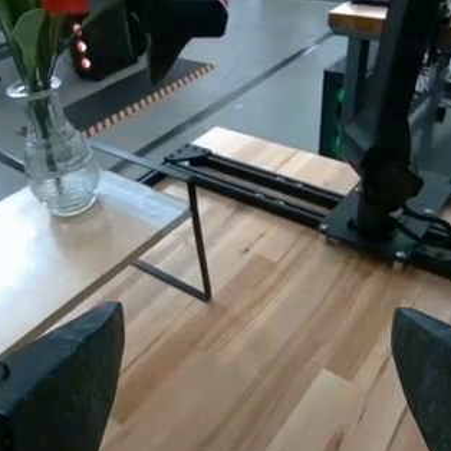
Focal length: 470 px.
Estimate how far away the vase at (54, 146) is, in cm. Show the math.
Real span ~ 12.2 cm
Edge pixels: (38, 92), (75, 214)
Span in pixels = sqrt((75 - 38)**2 + (214 - 92)**2) = 127 px
Distance from the camera = focal length * real span / span in pixels = 470 * 12.2 / 127 = 45.1 cm
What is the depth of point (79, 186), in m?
0.456
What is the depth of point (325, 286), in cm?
58.9
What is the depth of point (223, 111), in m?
2.899
